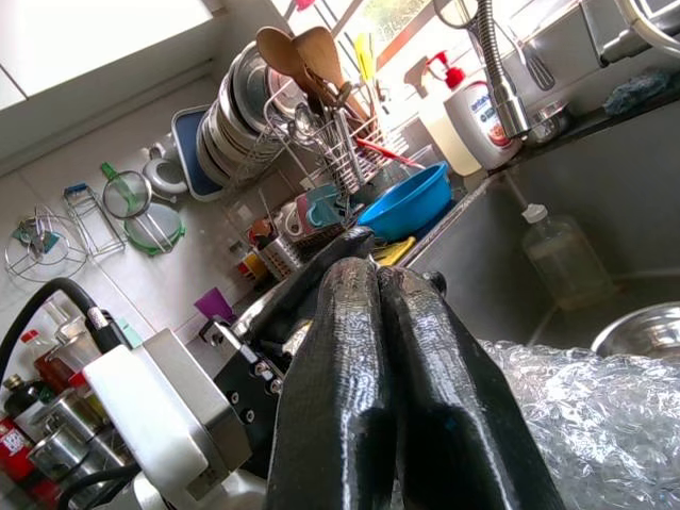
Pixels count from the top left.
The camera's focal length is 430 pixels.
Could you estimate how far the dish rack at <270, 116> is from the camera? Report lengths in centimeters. 75.8
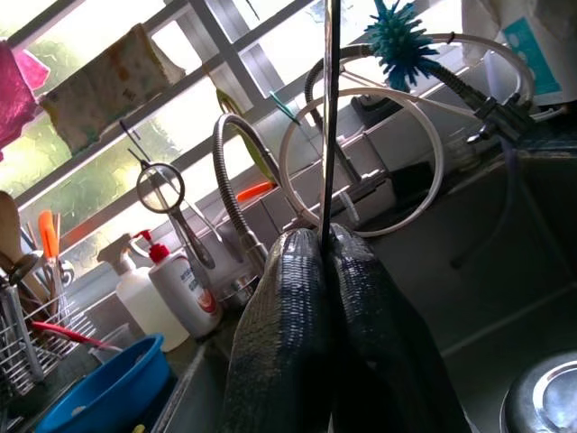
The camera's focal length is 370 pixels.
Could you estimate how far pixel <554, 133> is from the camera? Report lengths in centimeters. 46.3
